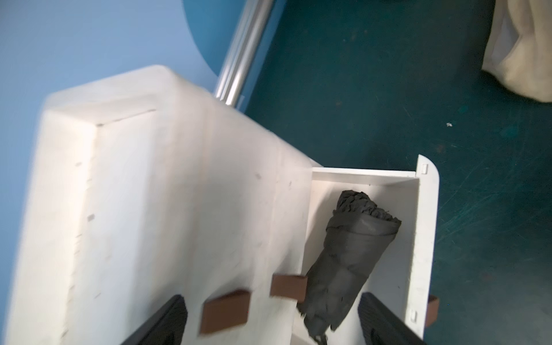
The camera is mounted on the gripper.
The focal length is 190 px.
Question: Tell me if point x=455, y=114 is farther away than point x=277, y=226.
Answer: Yes.

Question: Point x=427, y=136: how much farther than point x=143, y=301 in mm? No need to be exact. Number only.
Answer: 144

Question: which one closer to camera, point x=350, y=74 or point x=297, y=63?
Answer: point x=350, y=74

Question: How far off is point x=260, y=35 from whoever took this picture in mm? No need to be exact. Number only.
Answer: 326

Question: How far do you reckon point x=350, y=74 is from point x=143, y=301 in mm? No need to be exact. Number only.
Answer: 343

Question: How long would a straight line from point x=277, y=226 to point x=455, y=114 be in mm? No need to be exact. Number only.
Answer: 240

